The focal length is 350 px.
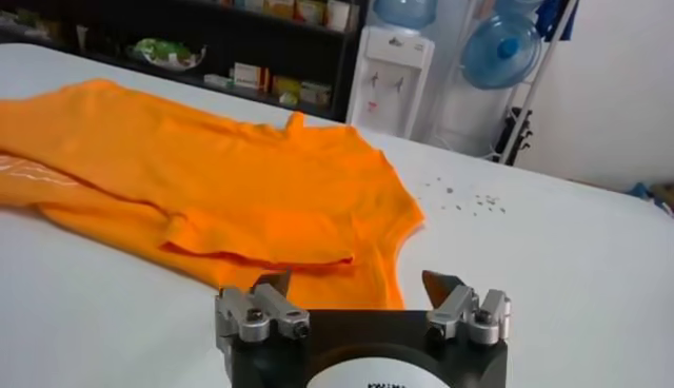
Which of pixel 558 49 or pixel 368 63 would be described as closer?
pixel 368 63

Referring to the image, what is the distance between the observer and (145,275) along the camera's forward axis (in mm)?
257

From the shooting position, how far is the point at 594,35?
1.56 m

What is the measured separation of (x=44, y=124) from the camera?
424 mm

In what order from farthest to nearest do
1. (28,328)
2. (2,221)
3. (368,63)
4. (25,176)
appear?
(368,63), (25,176), (2,221), (28,328)

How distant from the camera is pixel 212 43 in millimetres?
1908

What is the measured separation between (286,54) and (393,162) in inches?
61.33

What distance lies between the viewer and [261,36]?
1.83 m

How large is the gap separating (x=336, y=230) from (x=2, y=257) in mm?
259

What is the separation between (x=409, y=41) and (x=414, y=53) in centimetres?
4.9

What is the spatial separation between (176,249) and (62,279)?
7.5 centimetres

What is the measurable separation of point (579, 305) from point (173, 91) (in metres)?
0.66

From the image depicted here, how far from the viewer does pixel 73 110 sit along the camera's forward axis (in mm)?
473

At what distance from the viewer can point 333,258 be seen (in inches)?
12.06

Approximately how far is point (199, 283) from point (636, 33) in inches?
81.00

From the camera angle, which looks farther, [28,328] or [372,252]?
[372,252]

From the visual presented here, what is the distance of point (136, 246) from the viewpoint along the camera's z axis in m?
0.28

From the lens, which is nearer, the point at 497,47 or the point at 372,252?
the point at 372,252

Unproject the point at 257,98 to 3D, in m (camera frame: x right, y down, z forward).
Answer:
(-0.424, -0.490, 1.745)

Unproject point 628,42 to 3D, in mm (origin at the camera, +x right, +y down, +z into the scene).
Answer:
(1297, -688, 1546)

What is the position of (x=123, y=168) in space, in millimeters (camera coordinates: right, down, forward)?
(-236, -30, 372)

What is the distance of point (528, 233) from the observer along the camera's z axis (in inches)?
15.89

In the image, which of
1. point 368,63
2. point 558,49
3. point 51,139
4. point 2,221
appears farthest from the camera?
point 558,49
